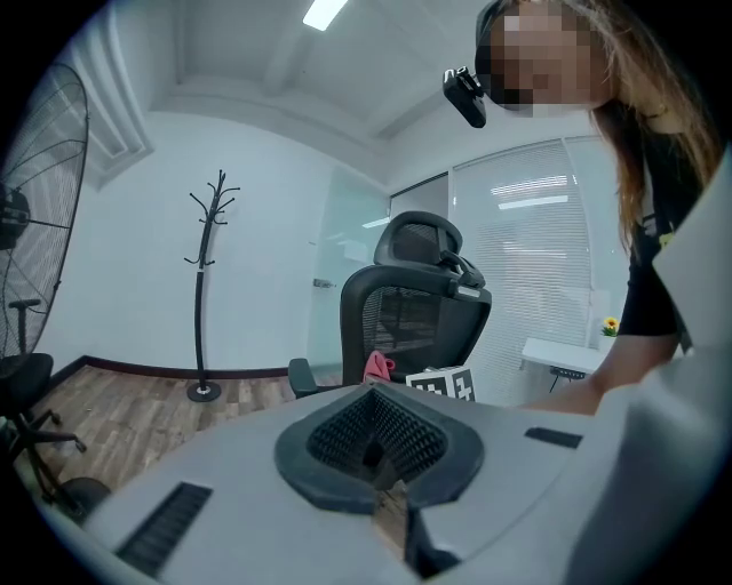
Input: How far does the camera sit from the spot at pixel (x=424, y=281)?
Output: Around 334mm
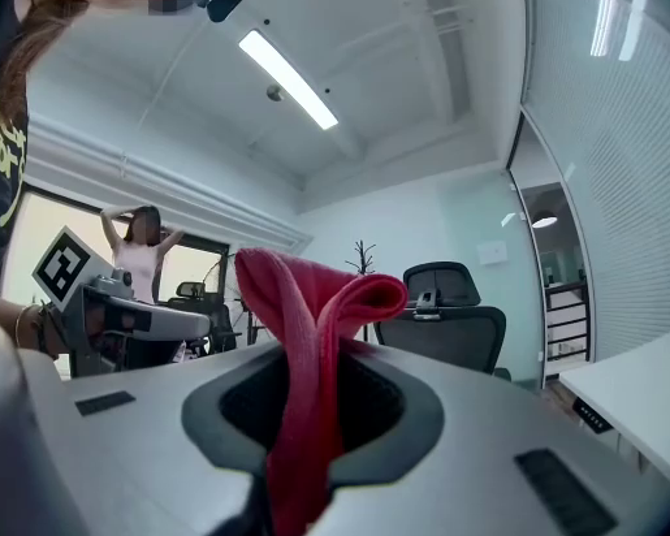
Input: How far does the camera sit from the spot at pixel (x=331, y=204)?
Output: Around 3007mm
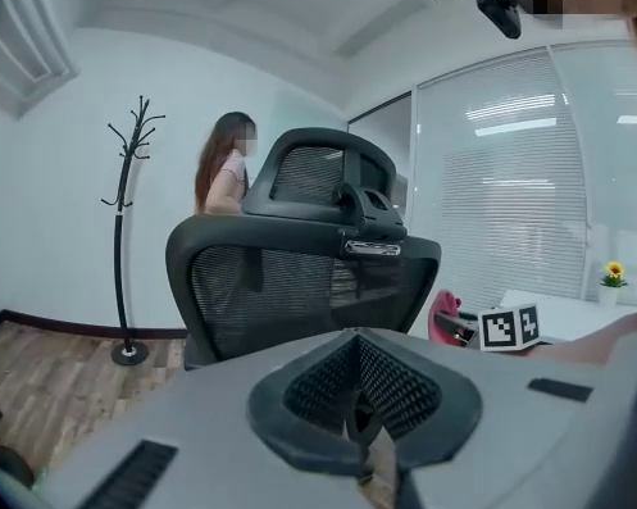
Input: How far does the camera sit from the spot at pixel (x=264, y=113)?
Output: Around 1502mm
